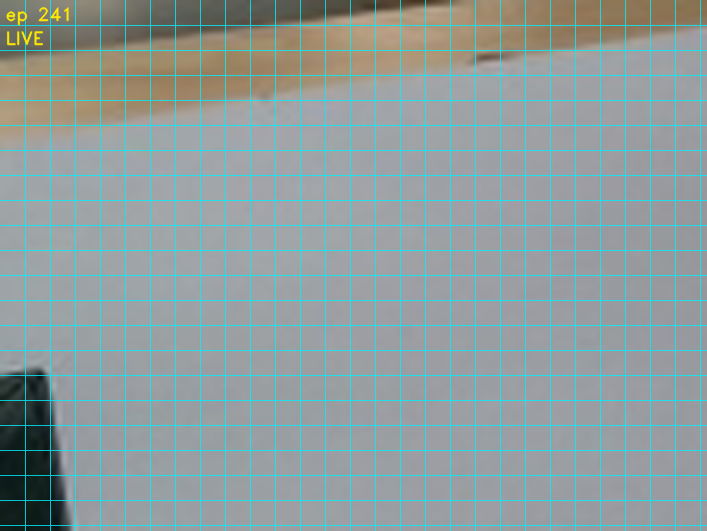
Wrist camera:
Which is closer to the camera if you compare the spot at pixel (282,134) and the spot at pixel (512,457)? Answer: spot at pixel (512,457)
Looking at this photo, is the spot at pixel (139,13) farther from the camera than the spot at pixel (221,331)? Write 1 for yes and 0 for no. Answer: 1
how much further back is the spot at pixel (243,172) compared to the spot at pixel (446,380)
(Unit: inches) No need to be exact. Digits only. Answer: 4
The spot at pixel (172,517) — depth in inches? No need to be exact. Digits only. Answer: 12
